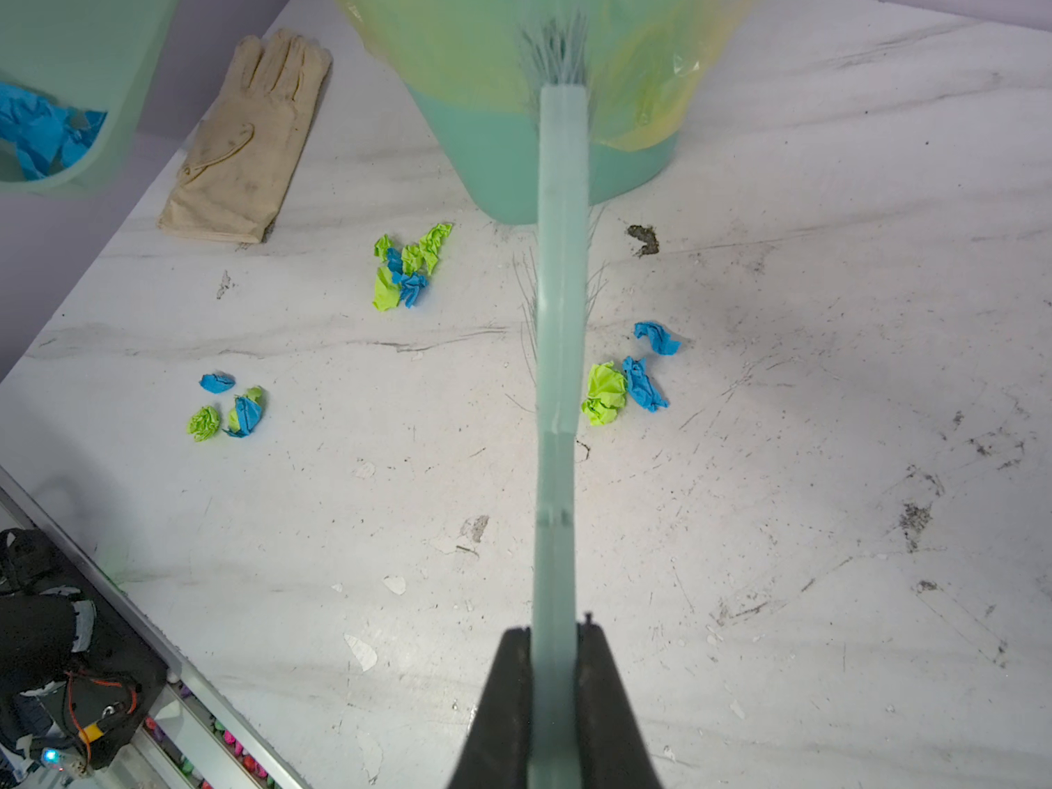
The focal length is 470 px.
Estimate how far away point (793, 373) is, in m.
0.326
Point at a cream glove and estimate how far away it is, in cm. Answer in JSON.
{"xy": [233, 176], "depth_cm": 48.8}
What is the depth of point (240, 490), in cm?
38.3
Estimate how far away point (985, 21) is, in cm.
37.7
